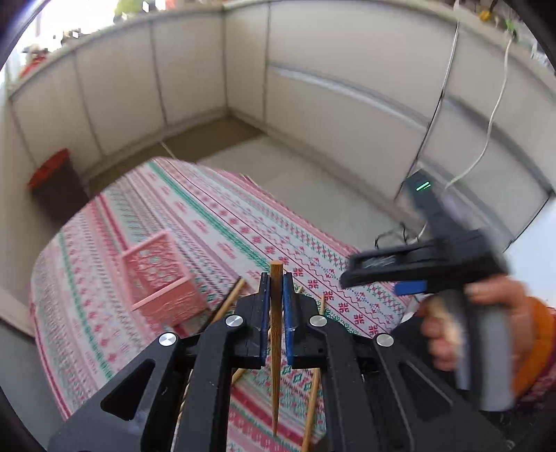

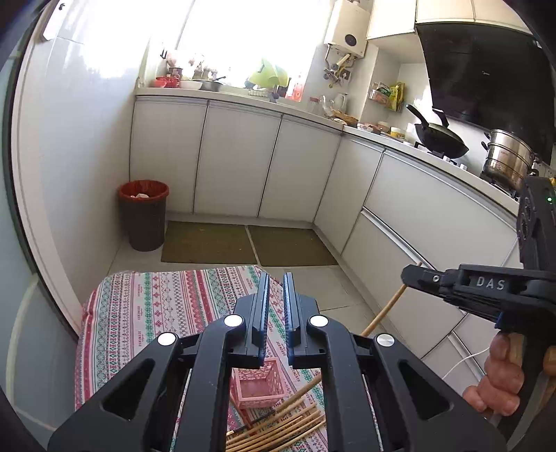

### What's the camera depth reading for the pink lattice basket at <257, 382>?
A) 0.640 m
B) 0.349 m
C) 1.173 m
B) 0.349 m

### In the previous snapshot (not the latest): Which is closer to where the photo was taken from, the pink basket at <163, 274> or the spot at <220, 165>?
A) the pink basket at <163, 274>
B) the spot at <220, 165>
A) the pink basket at <163, 274>

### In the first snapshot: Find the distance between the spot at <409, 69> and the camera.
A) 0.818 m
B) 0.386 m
B) 0.386 m

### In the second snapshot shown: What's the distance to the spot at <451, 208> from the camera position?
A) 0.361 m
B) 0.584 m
B) 0.584 m

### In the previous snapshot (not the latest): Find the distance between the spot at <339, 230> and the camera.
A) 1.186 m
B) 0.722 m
B) 0.722 m

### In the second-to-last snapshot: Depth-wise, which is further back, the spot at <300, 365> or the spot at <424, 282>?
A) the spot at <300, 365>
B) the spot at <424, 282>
B) the spot at <424, 282>

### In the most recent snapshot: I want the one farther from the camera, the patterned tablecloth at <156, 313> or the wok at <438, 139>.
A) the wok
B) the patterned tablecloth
A) the wok

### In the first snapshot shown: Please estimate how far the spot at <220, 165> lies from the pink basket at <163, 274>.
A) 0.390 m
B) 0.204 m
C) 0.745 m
C) 0.745 m

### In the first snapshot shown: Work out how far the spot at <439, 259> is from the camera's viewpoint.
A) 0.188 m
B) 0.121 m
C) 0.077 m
B) 0.121 m

